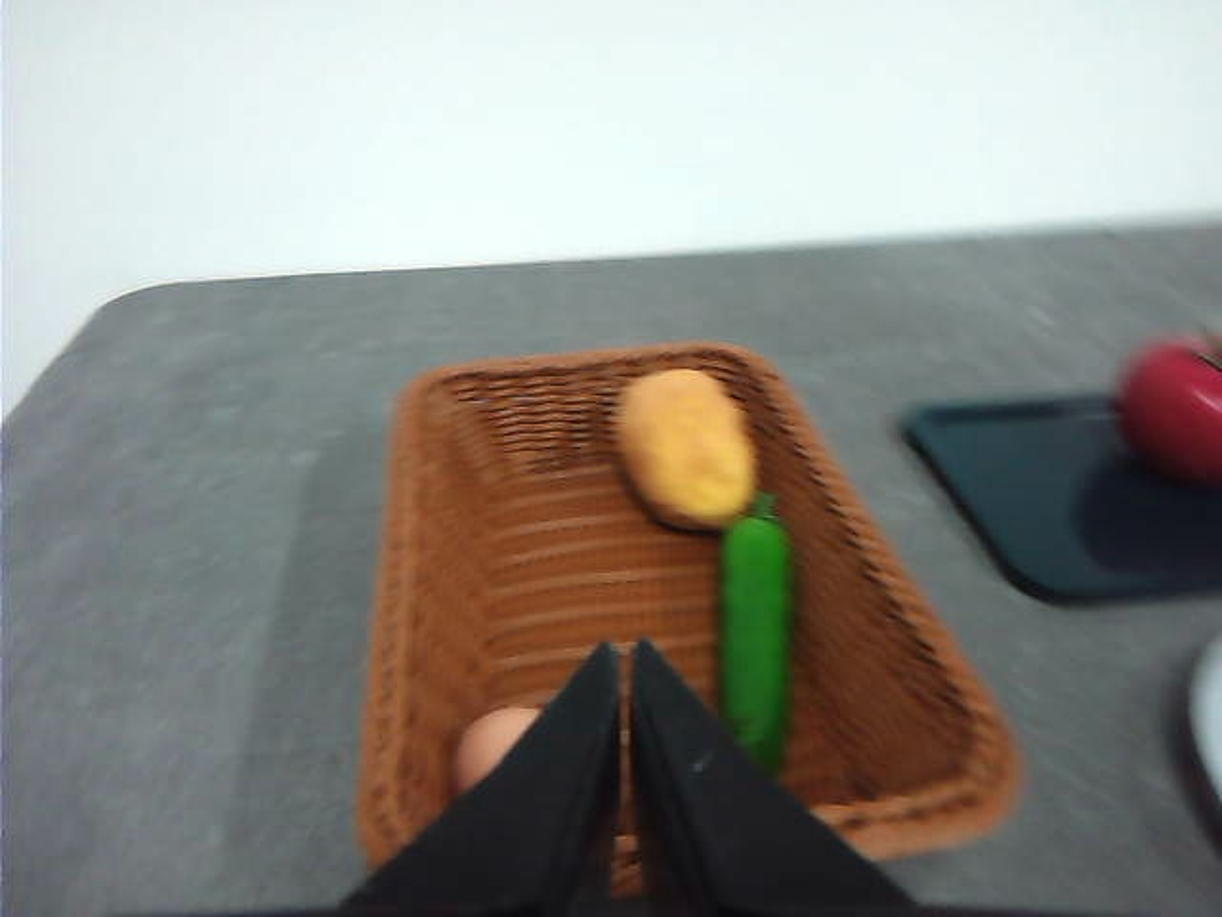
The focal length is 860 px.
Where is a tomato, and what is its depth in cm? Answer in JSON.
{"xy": [1179, 405], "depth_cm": 43.9}
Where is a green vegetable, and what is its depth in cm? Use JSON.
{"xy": [758, 612], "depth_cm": 34.0}
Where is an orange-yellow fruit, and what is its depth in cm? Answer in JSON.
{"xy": [686, 446], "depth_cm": 39.3}
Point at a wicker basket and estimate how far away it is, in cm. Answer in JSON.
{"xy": [480, 575], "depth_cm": 39.3}
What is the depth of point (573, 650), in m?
0.36
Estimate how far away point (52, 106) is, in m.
0.61
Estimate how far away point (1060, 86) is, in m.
0.71
